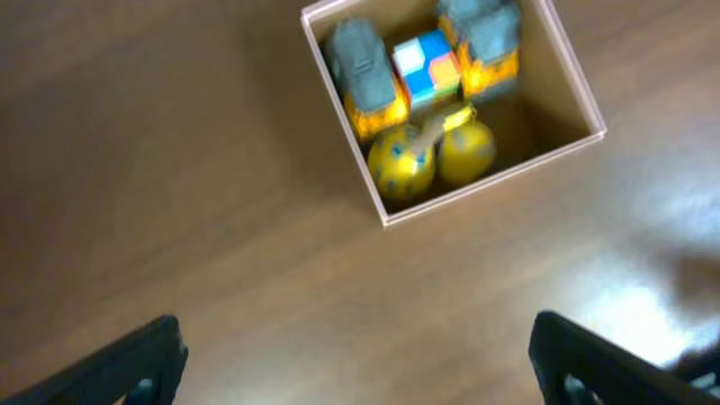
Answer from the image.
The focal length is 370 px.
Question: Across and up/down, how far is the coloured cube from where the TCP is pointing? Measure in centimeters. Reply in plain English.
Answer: 5.9 cm to the right and 4.5 cm up should do it.

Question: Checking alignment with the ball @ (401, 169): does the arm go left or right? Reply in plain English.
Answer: The answer is right.

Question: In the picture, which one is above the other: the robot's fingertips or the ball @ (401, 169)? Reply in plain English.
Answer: The ball @ (401, 169) appears above the robot's fingertips in the picture.

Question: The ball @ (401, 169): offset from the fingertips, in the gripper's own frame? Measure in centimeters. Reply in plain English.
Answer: In the tool frame, the offset from the fingertips to the ball @ (401, 169) is 3.6 cm to the right, 4.5 cm down and 23.8 cm forward.

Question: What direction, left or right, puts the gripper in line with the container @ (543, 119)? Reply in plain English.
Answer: Right, no doubt.

